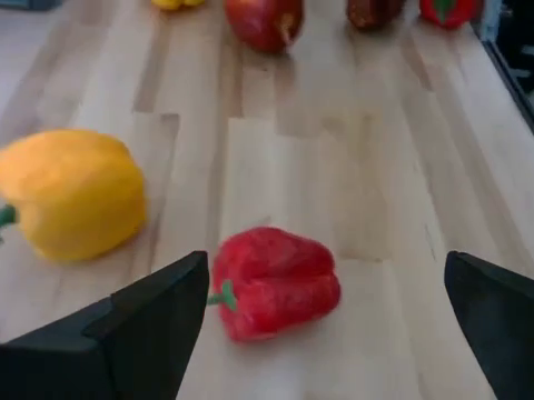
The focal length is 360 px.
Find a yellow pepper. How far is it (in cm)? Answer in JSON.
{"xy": [65, 176], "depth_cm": 19.9}
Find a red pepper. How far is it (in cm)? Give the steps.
Pixel: (277, 288)
Edge pixels: (250, 228), (289, 327)
Apparent size = sqrt((289 - 250)**2 + (327 - 228)**2) = 106 px
Physical size ~ 5.8 cm
Distance from the camera = focal length * physical size / apparent size = 360 * 5.8 / 106 = 19.7 cm
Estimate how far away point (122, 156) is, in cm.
22.5
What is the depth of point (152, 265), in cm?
24.9
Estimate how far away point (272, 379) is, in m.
0.219
